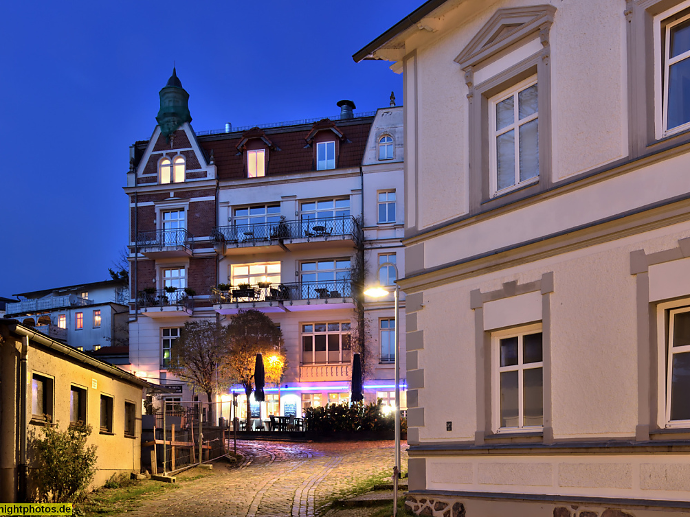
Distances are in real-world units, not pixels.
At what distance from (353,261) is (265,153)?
846cm

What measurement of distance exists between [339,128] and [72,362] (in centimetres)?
3035

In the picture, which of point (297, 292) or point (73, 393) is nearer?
point (73, 393)

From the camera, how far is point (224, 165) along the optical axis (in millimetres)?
45861

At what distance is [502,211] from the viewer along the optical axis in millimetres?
11588

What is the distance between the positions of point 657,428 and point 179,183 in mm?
39185

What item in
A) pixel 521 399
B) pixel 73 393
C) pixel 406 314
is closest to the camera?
pixel 521 399

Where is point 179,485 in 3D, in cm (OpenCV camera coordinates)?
(-394, 538, 1910)

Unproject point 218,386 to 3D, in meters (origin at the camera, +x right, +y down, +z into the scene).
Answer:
(-6.38, 6.47, 40.52)

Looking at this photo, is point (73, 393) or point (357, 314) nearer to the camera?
point (73, 393)

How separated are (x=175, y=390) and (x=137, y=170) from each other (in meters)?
14.6

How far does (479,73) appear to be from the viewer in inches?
492

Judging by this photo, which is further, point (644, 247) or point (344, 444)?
point (344, 444)

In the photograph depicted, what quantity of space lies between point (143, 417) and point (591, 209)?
58.9 feet

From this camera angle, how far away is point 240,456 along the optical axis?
25978mm

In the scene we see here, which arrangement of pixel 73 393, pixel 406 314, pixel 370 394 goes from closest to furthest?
1. pixel 406 314
2. pixel 73 393
3. pixel 370 394

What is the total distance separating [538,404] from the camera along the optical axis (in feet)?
36.0

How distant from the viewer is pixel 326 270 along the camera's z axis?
43.3m

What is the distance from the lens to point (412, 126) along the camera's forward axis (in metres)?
13.9

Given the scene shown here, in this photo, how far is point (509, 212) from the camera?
11.5 m

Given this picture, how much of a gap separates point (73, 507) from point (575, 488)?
9.22 m

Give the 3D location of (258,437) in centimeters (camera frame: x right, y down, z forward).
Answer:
(-378, 786, 3529)

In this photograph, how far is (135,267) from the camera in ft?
151
